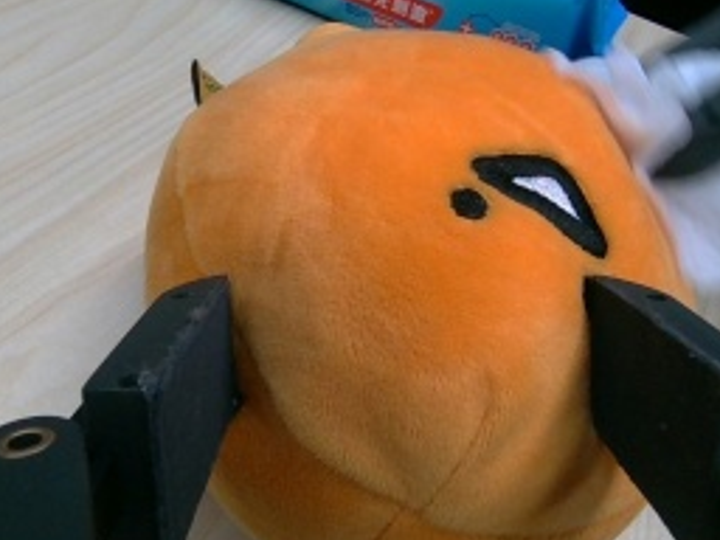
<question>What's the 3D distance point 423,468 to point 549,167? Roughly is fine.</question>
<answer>Somewhere around 5 centimeters.</answer>
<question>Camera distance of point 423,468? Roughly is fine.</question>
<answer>I'd estimate 9 centimeters.</answer>
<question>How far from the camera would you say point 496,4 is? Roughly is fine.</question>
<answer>Around 29 centimeters.</answer>
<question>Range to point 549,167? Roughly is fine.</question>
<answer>That's 10 centimeters.</answer>
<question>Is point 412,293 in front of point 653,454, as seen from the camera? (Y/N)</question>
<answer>N</answer>
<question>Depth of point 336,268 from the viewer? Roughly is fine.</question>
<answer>Its depth is about 9 centimeters.</answer>
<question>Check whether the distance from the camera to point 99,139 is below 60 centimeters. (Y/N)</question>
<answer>Y</answer>
